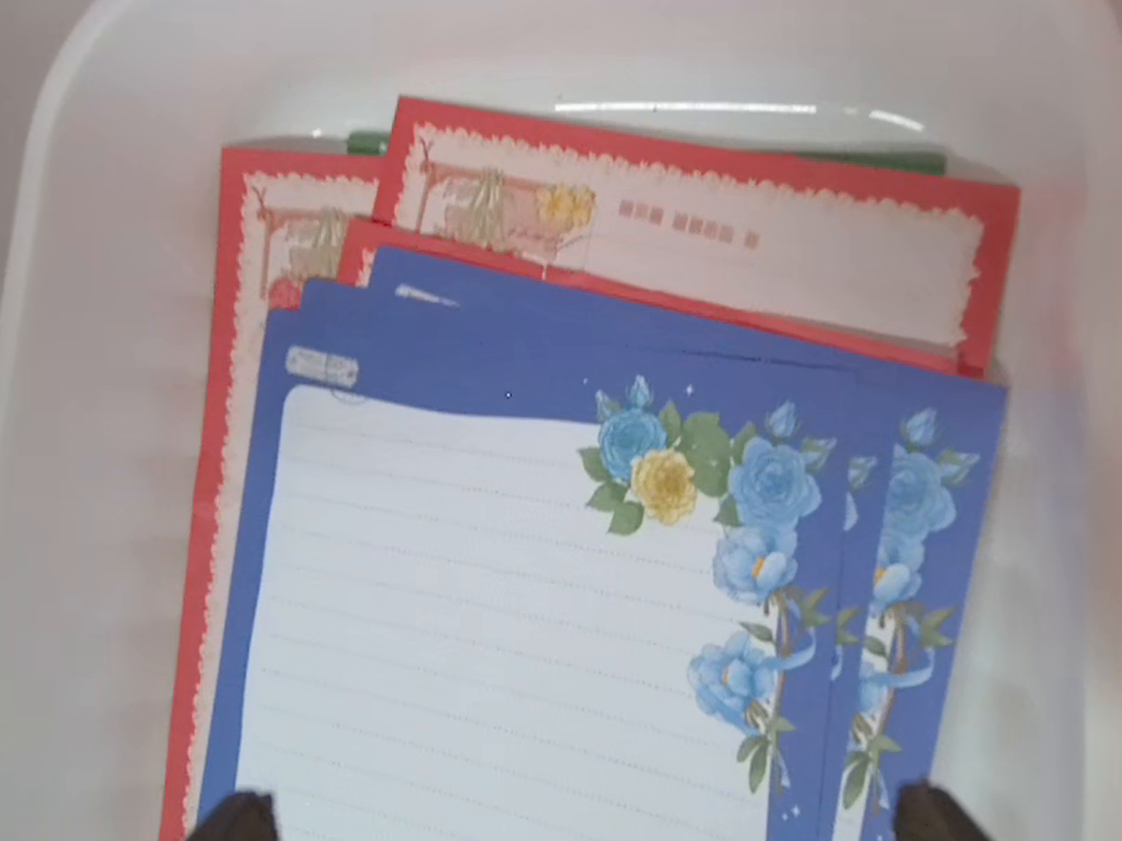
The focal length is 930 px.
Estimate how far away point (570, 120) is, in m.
0.263
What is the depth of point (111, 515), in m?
0.269
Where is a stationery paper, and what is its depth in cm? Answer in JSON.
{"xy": [865, 250], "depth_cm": 22.9}
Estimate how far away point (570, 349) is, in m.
0.254
